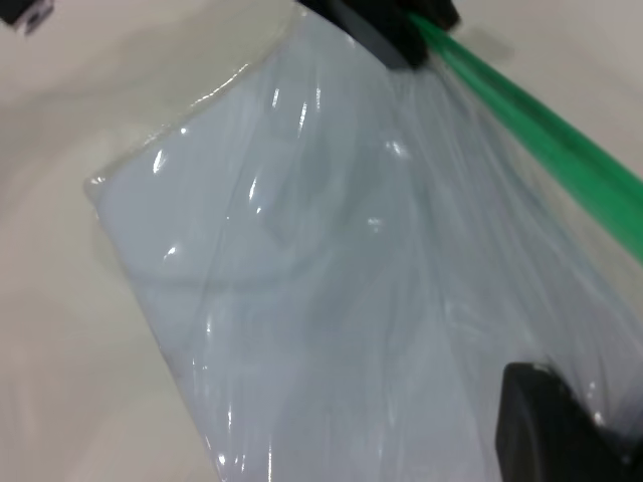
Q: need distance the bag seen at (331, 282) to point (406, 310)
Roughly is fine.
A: ~4 cm
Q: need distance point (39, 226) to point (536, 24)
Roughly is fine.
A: ~29 cm
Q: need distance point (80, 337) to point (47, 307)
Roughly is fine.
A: ~3 cm
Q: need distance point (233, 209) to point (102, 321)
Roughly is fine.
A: ~9 cm
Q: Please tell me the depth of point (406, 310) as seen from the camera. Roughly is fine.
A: I'd say 27 cm.
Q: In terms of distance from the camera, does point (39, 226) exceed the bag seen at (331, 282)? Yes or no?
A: yes
